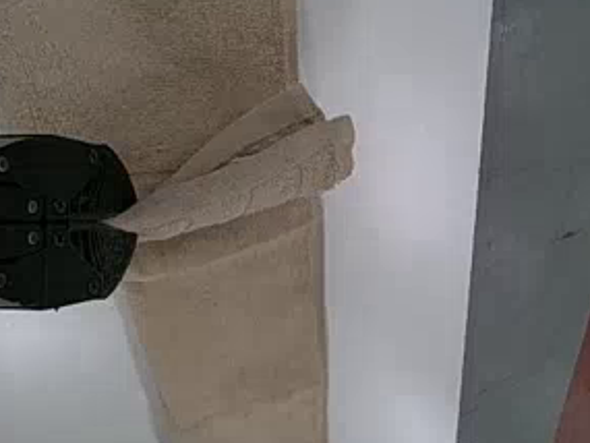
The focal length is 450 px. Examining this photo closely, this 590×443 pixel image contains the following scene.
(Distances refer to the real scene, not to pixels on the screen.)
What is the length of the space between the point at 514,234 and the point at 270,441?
164.3 cm

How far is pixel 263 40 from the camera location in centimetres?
30.8

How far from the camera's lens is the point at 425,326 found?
519 mm

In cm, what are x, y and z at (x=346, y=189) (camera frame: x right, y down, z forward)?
(4.5, -2.8, 39.2)

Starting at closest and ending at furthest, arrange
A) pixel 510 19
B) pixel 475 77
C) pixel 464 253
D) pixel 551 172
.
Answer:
pixel 475 77
pixel 464 253
pixel 510 19
pixel 551 172

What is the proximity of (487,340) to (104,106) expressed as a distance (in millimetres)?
2196

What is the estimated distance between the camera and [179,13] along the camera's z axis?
0.924 ft

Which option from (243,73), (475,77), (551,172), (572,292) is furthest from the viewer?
(572,292)

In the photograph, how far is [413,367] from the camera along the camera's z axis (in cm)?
54.6

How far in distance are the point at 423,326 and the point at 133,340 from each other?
0.318 meters

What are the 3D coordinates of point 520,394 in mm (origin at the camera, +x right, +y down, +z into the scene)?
(1273, 977, 2533)

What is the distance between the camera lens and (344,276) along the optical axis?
0.437 m

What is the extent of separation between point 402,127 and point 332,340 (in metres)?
0.230

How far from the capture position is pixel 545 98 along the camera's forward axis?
1560 millimetres

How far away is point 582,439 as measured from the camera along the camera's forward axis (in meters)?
3.260

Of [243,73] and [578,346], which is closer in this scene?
[243,73]

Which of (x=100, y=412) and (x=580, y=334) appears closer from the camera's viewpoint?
(x=100, y=412)

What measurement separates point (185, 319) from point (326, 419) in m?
0.239

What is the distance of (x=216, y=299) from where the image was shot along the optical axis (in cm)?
37.2

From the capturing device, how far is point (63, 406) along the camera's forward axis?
1.219 feet

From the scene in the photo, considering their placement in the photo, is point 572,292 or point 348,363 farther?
point 572,292

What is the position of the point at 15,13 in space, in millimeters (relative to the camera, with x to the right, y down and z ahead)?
(-159, -119, 251)

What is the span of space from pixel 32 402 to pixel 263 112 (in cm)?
29.8
